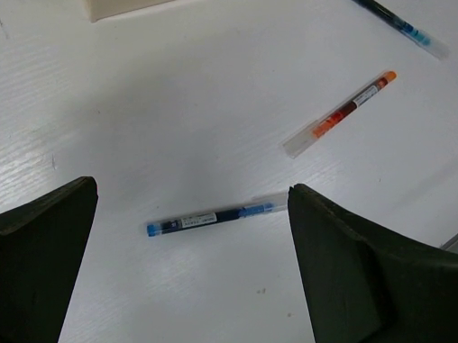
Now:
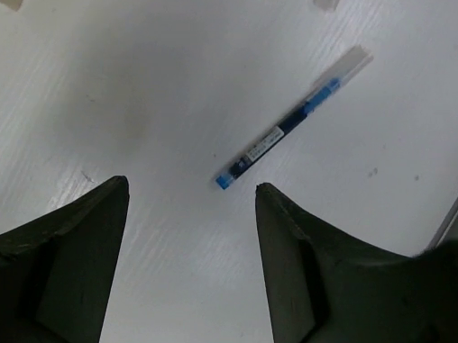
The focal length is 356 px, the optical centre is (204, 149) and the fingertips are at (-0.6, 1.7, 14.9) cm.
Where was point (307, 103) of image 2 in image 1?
[244, 209]
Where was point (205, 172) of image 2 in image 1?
[144, 214]
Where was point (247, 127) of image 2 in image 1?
[192, 201]
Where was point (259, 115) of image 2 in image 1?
[204, 198]
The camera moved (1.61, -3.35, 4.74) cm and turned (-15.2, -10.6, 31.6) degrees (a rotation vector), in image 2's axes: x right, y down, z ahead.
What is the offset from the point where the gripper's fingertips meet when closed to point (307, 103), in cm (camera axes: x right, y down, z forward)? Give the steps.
Match in image 1: (244, 209)
Lens distortion: small
Without the rotation = (244, 209) rotated by (15.2, 10.6, -31.6) degrees = (311, 69)
Parallax in y = 69 − 103 = -34 px
Pixels from centre = 69 − 149 = -80 px
Depth = (focal length × move down − pixels from centre × move ahead) ÷ parallax = (356 × (-3.35) − (-80) × 4.74) ÷ (-34) = (-1192.6 − (-379.2)) ÷ (-34) = -813.4 ÷ (-34) = 23.9 cm
Right of the camera = (x − centre x) × depth ÷ focal length = (307 − 204) × 23.9 ÷ 356 = 6.9 cm
Down from the camera = (y − centre y) × depth ÷ focal length = (103 − 149) × 23.9 ÷ 356 = -3.1 cm
From the fingertips = (right, down, depth) − fingertips = (6.9, -3.1, 23.9) − (-0.6, 1.7, 14.9) = (7.5, -4.8, 9.0) cm
Is that point where the fingertips would close? no
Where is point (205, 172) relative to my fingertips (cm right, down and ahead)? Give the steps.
Match in image 1: (144, 214)
Lens distortion: small
Without the rotation = (144, 214) rotated by (15.2, 10.6, -31.6) degrees = (225, 127)
Parallax in y = 127 − 172 = -45 px
Pixels from centre = 127 − 149 = -22 px
Depth = (focal length × move down − pixels from centre × move ahead) ÷ parallax = (356 × (-3.35) − (-22) × 4.74) ÷ (-45) = (-1192.6 − (-104.28)) ÷ (-45) = -1088.32 ÷ (-45) = 24.2 cm
Right of the camera = (x − centre x) × depth ÷ focal length = (205 − 204) × 24.2 ÷ 356 = 0.1 cm
Down from the camera = (y − centre y) × depth ÷ focal length = (172 − 149) × 24.2 ÷ 356 = 1.6 cm
From the fingertips = (right, down, depth) − fingertips = (0.1, 1.6, 24.2) − (-0.6, 1.7, 14.9) = (0.7, -0.1, 9.3) cm
Is that point where the fingertips would close? no
